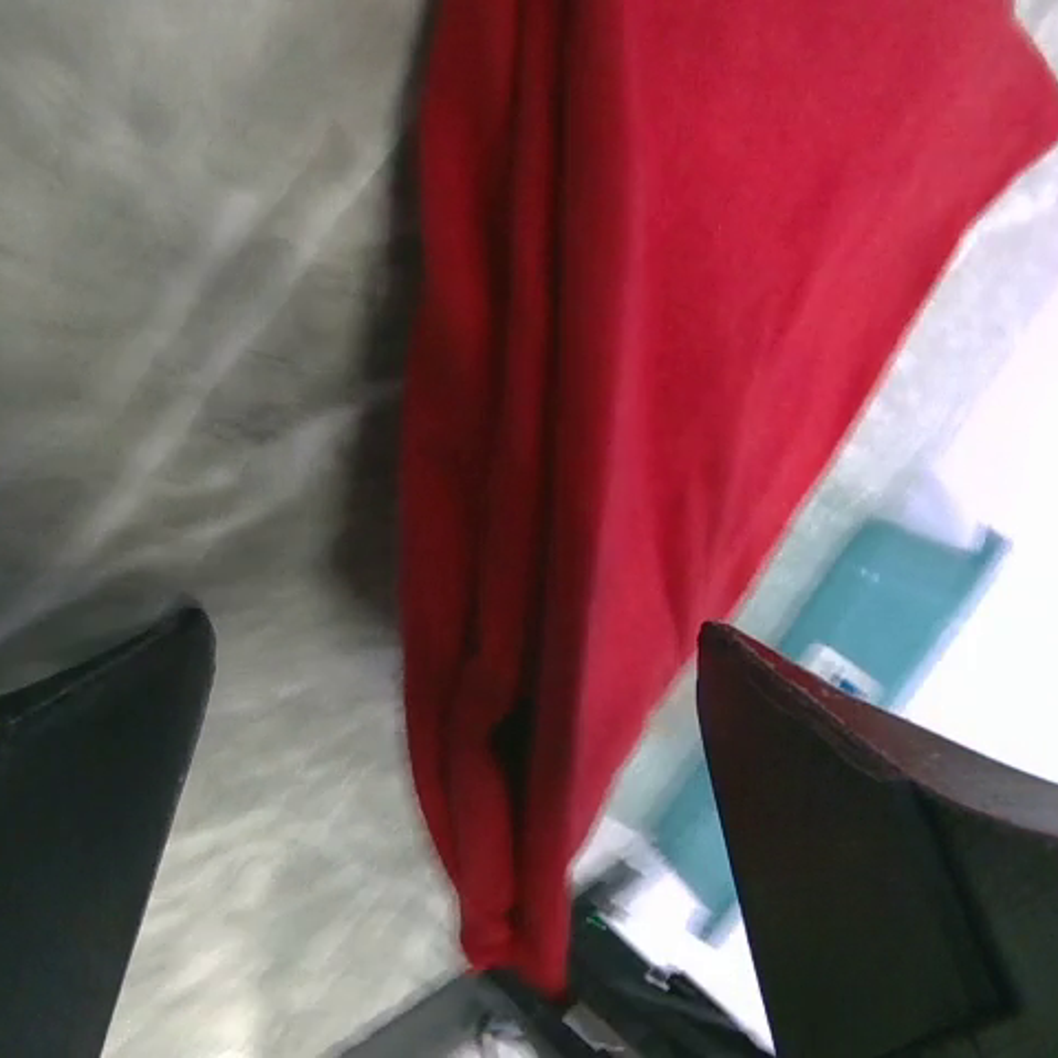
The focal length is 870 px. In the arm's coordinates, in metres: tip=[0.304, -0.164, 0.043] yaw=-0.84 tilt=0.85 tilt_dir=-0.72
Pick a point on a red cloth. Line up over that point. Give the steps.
Red cloth: at (699, 208)
Where the gripper would land: (445, 637)
Error right in the picture ≈ 0.077 m
Error up in the picture ≈ 0.048 m
Picture right, in the arm's axes = (cos(yaw), sin(yaw)) = (cos(-0.84), sin(-0.84)) = (0.667, -0.745)
Picture up, in the arm's axes = (-sin(yaw), cos(yaw)) = (0.745, 0.667)
Move = error right × picture right + error up × picture up = 0.077 × (0.667, -0.745) + 0.048 × (0.745, 0.667) = (0.087, -0.025) m
Goal = tip + move = (0.304, -0.164) + (0.087, -0.025) = (0.391, -0.189) m
Length of the move = √(0.087² + (-0.025)²) = 0.091 m
Lined up before moving (within 0.02 m)? 0.091 ≥ 0.02, so no
